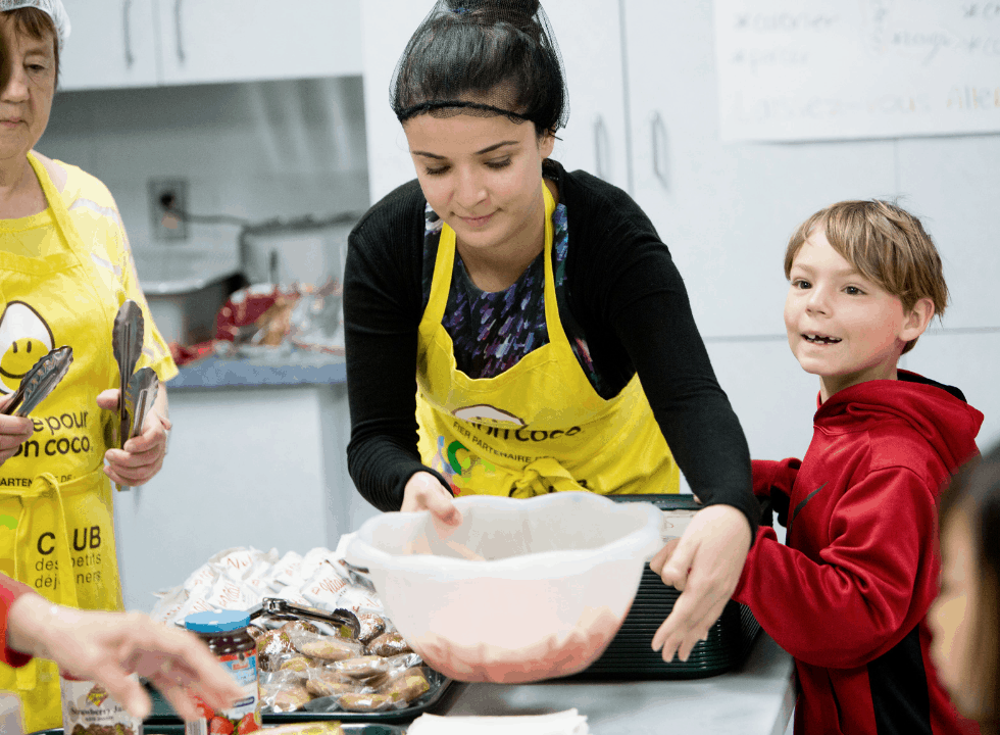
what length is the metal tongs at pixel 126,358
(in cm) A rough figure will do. ~26 cm.
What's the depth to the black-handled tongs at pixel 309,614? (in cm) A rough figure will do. ~206 cm.
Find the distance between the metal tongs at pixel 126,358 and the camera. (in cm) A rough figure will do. ~212 cm.
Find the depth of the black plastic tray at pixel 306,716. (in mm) ~1803 mm.
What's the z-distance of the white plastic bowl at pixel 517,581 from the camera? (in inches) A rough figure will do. ~62 in.
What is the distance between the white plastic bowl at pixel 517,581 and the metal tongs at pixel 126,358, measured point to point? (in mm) ~798 mm.
